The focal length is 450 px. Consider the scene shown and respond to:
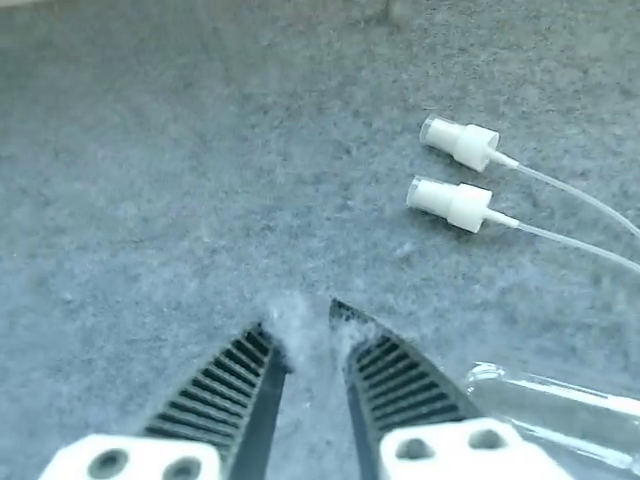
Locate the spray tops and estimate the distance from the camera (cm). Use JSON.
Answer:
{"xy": [450, 203], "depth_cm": 23.8}

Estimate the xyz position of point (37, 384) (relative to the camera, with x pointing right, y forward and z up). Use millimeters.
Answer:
(-153, 244, -79)

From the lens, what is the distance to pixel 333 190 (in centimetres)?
27.7

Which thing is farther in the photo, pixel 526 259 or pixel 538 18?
pixel 538 18

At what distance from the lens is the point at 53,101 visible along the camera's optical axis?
365 millimetres

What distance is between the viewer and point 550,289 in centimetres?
22.6

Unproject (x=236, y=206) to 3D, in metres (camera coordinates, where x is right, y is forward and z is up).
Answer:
(-0.053, 0.283, 0.020)

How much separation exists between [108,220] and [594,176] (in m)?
0.294

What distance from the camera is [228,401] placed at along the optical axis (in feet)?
0.299

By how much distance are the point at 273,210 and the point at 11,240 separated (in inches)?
6.98

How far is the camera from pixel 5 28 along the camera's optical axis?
0.436 meters

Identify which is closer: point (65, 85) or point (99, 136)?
point (99, 136)

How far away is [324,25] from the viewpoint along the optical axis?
14.17 inches

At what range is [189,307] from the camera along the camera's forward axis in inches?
9.94

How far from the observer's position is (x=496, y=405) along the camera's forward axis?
0.667ft

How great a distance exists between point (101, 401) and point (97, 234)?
107 millimetres

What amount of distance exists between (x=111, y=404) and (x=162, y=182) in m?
0.142
